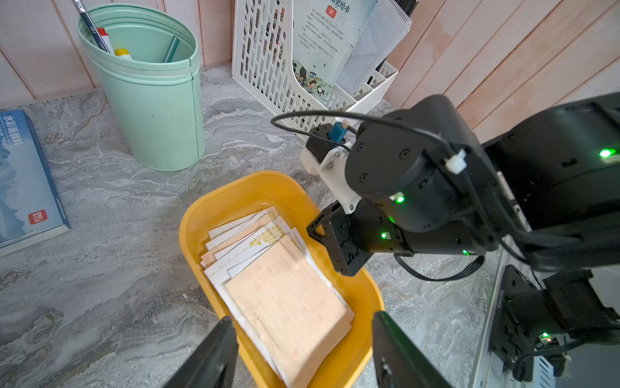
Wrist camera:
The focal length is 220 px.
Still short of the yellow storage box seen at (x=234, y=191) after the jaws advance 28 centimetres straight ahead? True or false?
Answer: false
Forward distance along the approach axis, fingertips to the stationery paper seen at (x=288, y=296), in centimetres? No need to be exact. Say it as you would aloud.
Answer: fourteen centimetres
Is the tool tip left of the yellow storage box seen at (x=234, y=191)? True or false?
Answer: false
